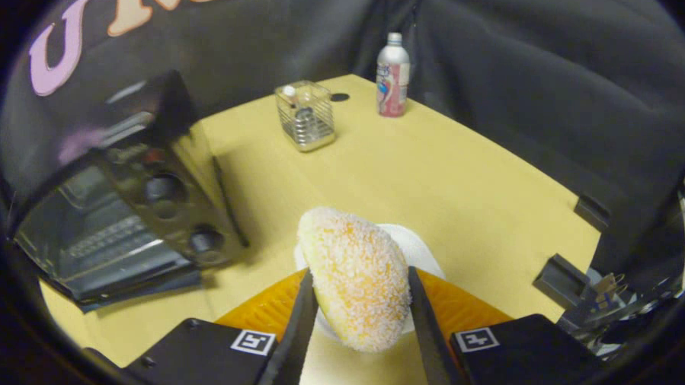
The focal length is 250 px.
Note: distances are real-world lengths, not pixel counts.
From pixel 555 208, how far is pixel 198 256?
0.45 meters

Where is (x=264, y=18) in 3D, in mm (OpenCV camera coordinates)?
(-200, -459, 426)

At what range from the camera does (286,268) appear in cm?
24.5

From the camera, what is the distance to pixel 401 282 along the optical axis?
11.5 centimetres

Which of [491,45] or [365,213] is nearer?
[365,213]

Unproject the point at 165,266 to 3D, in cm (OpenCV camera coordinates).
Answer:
(-18.6, 9.1, 20.0)

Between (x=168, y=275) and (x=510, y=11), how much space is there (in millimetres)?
949

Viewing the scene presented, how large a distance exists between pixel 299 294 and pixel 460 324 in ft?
0.24

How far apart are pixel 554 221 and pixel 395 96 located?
0.36 metres

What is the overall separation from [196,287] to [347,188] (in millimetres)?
237

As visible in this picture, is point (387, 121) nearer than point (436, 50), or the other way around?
point (387, 121)

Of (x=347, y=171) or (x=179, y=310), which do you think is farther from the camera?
(x=347, y=171)

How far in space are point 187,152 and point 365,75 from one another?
69.8 centimetres

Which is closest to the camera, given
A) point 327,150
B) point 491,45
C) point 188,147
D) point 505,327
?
point 505,327

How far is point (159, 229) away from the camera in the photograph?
6.17 inches

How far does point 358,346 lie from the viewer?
3.86 inches

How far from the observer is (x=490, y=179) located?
12.58 inches

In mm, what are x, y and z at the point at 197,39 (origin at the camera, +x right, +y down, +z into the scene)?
(-341, -378, 384)

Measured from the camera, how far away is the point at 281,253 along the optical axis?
25.9 centimetres

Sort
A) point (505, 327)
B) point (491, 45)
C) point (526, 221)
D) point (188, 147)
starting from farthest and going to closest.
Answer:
point (491, 45)
point (526, 221)
point (188, 147)
point (505, 327)

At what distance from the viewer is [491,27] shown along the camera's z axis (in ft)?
1.53

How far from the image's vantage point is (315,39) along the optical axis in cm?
53.9

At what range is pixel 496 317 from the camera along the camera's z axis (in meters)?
0.07
